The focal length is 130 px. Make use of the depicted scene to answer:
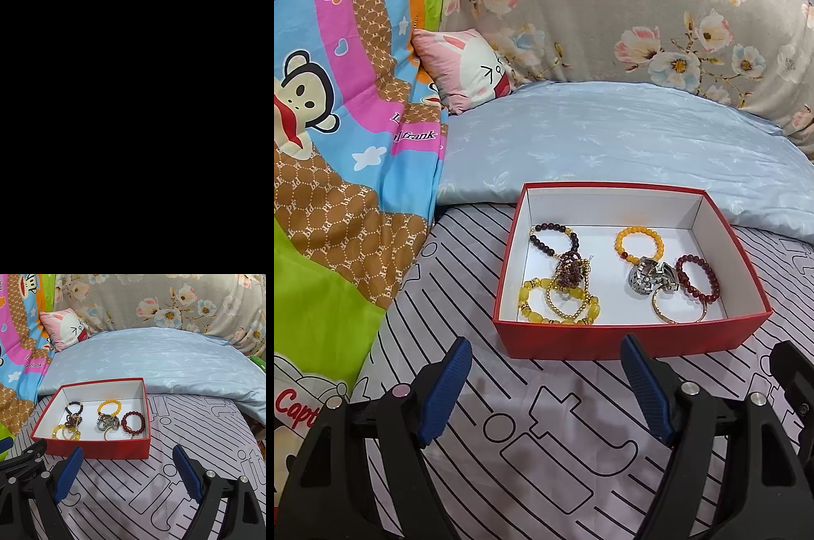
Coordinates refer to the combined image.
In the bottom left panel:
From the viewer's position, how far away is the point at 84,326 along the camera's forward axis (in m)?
0.885

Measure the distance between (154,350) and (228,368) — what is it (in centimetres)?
36.4

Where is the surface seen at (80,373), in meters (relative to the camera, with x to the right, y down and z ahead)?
(-0.183, -0.119, 0.426)

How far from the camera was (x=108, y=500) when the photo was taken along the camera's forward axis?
6.66 inches

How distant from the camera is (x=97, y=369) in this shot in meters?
0.436

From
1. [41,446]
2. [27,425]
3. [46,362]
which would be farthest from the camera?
[46,362]

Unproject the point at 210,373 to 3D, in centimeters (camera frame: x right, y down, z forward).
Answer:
(28.6, -12.6, 40.8)

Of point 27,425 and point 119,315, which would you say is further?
point 119,315

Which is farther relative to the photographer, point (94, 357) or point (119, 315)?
point (119, 315)

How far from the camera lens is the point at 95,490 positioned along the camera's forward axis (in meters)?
0.181

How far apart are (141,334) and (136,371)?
1.947ft

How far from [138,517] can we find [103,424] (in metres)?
0.206

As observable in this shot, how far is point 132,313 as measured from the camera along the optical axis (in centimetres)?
83.9

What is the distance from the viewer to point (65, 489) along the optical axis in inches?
2.57

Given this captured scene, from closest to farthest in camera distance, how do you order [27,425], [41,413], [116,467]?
[116,467]
[27,425]
[41,413]

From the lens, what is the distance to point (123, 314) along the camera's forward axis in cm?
84.7

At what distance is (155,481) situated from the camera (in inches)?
7.55

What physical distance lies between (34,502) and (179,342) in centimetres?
94.6

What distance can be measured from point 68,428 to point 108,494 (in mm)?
183

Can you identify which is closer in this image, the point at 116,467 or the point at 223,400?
the point at 116,467

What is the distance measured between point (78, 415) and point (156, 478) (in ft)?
0.777

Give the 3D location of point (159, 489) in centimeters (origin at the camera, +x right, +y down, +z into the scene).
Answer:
(4.5, 13.4, 18.0)

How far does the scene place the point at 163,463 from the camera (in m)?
0.217
